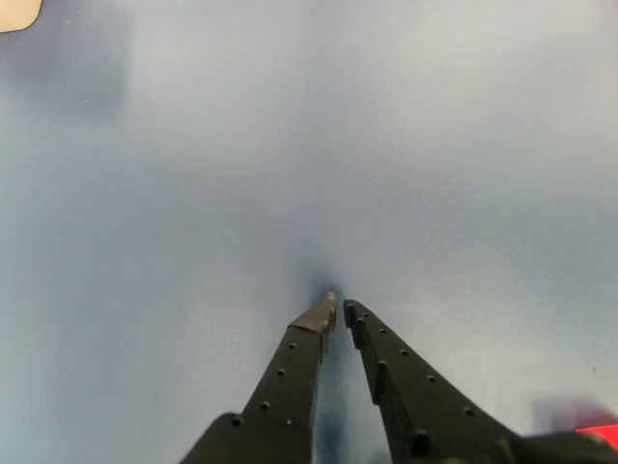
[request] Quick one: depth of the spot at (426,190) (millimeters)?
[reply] 126 millimeters.
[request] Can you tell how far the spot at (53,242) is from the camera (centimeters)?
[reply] 13.5 centimeters.
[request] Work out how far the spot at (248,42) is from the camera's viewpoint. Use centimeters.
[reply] 14.0 centimeters.
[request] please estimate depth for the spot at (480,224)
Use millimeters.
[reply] 122 millimeters.
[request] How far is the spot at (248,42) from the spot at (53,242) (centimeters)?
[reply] 16.2 centimeters.
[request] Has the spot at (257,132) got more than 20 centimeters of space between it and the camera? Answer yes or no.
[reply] No.
